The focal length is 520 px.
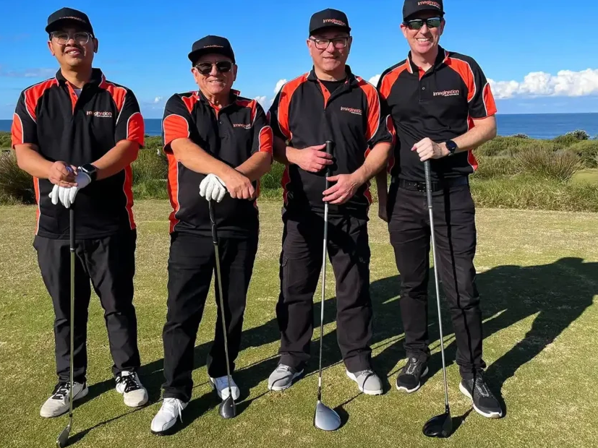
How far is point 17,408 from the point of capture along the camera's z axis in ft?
10.7

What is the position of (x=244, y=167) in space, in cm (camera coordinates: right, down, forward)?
(-33, -35, 317)

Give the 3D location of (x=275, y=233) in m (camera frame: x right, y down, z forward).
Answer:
(-0.38, 0.16, 8.47)

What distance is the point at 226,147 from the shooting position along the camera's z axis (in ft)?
10.7

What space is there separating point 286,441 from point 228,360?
2.41ft

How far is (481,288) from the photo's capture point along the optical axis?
5736 mm

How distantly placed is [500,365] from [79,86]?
358cm

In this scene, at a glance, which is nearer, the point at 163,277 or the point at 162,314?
the point at 162,314

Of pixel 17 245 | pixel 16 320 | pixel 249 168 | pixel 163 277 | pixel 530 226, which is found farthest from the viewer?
pixel 530 226

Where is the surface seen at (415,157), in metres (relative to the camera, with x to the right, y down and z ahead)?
(0.82, -0.47, 3.68)

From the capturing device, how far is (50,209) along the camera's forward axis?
331cm

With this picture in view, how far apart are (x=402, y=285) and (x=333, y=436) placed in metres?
1.33

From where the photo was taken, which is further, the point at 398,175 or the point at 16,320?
the point at 16,320

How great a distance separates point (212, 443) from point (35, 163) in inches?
76.8

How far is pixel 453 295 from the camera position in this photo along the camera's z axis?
365 cm

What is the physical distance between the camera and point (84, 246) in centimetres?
333

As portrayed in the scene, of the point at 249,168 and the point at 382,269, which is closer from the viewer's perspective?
the point at 249,168

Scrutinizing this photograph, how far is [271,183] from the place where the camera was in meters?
14.4

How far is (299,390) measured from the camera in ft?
11.7

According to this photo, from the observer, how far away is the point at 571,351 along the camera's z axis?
162 inches

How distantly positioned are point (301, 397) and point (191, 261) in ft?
3.81

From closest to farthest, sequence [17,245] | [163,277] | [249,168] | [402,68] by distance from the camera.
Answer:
[249,168] → [402,68] → [163,277] → [17,245]

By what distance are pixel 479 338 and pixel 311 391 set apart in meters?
1.21
